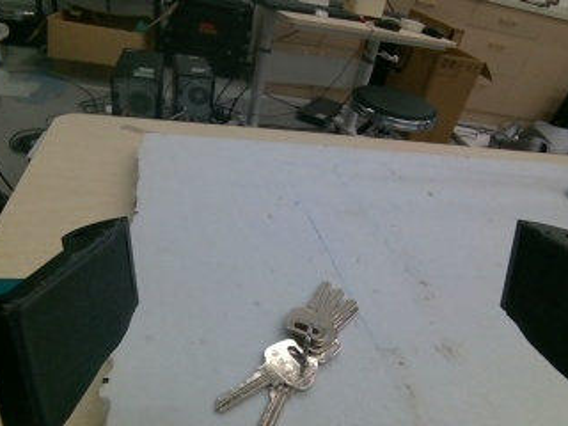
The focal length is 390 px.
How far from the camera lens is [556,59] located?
2778 millimetres

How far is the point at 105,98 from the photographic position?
201.4cm

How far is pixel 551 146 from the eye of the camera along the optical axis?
6.823 ft

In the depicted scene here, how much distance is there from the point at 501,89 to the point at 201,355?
3250 mm

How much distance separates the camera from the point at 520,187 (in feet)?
1.46

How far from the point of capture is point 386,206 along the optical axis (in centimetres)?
34.3

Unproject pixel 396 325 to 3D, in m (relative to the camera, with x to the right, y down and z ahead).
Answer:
(0.067, 0.067, 0.228)

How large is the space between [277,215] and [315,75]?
1.87m

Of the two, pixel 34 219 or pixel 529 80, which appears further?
pixel 529 80

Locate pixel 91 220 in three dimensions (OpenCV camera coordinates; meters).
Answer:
(-0.140, 0.006, 0.276)

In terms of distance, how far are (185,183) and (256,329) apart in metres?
0.15

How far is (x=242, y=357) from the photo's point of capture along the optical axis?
0.19 metres

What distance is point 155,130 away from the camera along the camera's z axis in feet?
1.37

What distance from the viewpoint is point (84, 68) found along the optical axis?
2182mm

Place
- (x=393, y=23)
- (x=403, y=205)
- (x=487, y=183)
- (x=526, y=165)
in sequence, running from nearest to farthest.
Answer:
(x=403, y=205) < (x=487, y=183) < (x=526, y=165) < (x=393, y=23)

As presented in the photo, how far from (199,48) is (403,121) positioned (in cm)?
168.7

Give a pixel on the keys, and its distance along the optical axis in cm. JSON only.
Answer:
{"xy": [297, 352], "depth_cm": 19.5}

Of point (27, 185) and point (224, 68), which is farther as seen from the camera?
point (224, 68)
